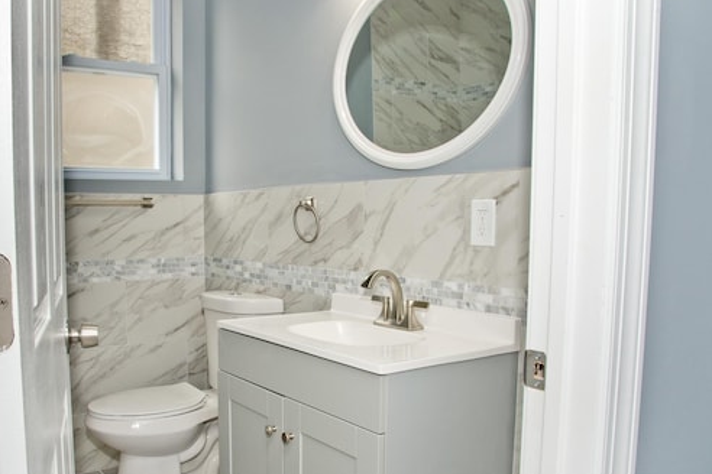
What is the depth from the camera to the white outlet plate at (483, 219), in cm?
172.6
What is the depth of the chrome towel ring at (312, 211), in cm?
242.4
